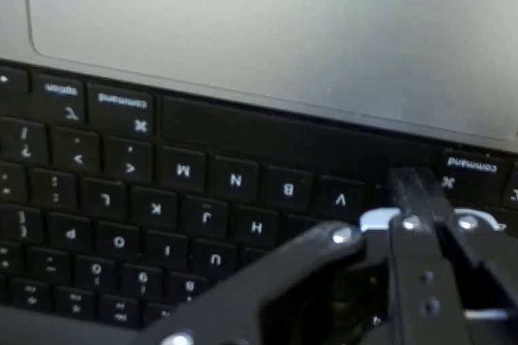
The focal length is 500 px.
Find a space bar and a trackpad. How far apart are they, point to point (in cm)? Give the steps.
Space bar: pixel (271, 136), depth ≈ 16.9 cm
Trackpad: pixel (371, 9), depth ≈ 14.7 cm
Offset in the image plane ≈ 4.9 cm
Depth offset = 16.9 − 14.7 = 2.2 cm
Straight-line distance = √(offset in the image plane² + depth offset²) = √(4.9² + 2.2²) = 5.4 cm
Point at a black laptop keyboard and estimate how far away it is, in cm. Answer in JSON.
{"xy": [97, 192], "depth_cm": 18.4}
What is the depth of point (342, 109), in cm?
16.2
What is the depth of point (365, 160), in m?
0.170
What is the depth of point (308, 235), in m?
0.121
